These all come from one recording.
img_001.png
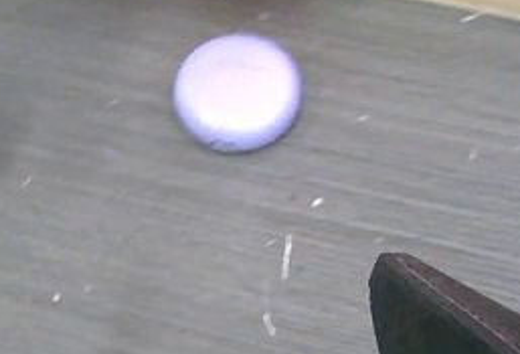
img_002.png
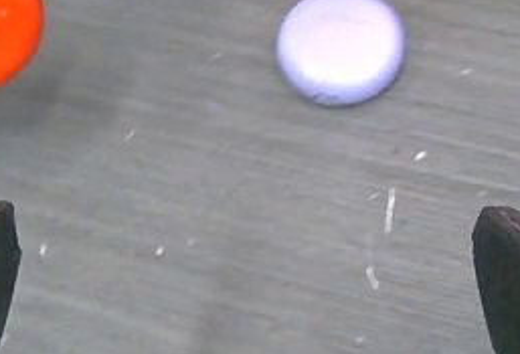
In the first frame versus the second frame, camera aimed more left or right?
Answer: Right.
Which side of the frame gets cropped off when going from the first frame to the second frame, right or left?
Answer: Right.
